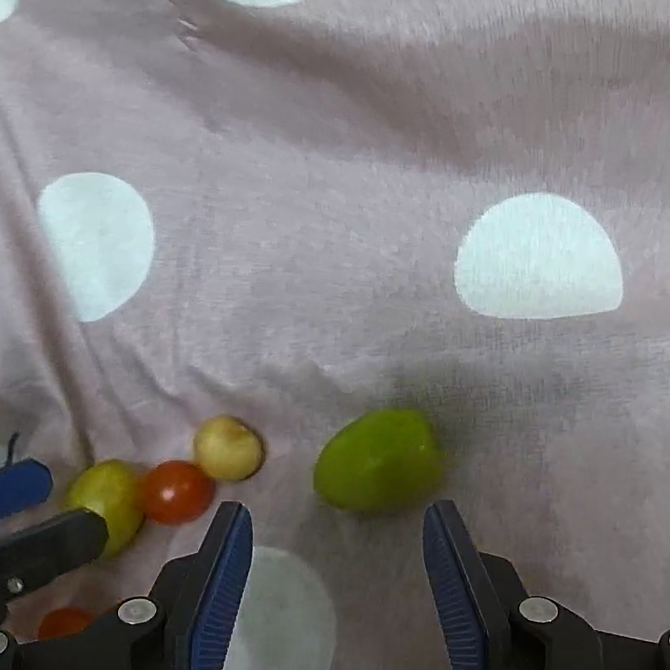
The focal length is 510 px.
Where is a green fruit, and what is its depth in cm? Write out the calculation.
Location: (384, 463)
Edges: (317, 460), (443, 460)
Apparent size = 443 - 317 = 126 px
Physical size: about 4.1 cm
Depth = focal length * physical size / apparent size = 510 * 4.1 / 126 = 16.6 cm
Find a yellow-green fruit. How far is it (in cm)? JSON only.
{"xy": [106, 488], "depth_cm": 19.1}
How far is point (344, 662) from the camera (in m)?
0.142
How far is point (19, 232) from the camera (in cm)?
21.9
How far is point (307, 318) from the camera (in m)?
0.197
